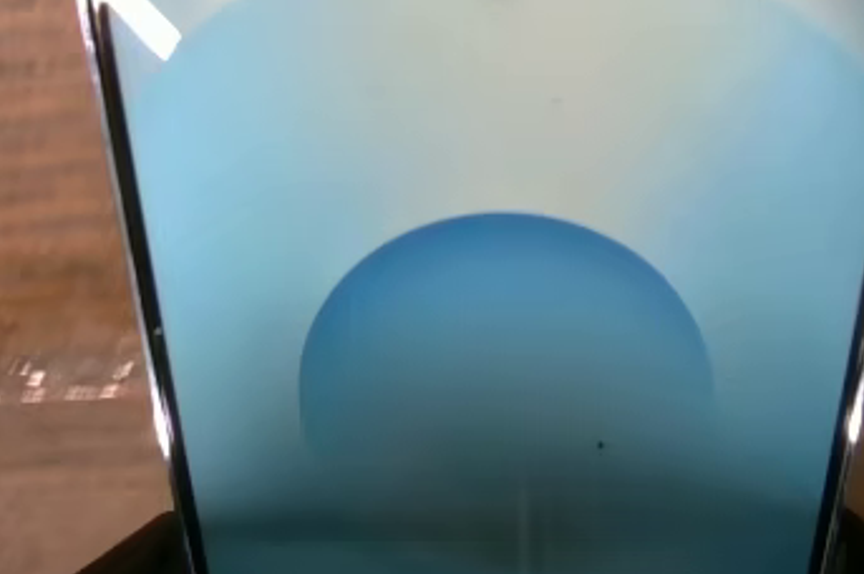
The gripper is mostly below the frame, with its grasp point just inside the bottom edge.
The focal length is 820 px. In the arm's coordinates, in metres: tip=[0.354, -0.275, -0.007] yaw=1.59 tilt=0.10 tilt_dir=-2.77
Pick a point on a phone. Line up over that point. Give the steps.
Phone: at (512, 124)
Where the gripper would land: (497, 554)
Gap right in the picture ≈ 0.001 m
Gap up in the picture ≈ 0.052 m
Picture right, in the arm's axes = (cos(yaw), sin(yaw)) = (cos(1.59), sin(1.59)) = (-0.019, 1.000)
Picture up, in the arm's axes = (-sin(yaw), cos(yaw)) = (-1.000, -0.019)
Move = gap right × picture right + gap up × picture up = 0.001 × (-0.019, 1.000) + 0.052 × (-1.000, -0.019) = (-0.052, 0.000) m
Target = tip + move = (0.354, -0.275) + (-0.052, 0.000) = (0.302, -0.275) m
Distance to move = √((-0.052)² + 0.000²) = 0.052 m
Lined up before moving (within 0.02 m)? 0.052 ≥ 0.02, so no
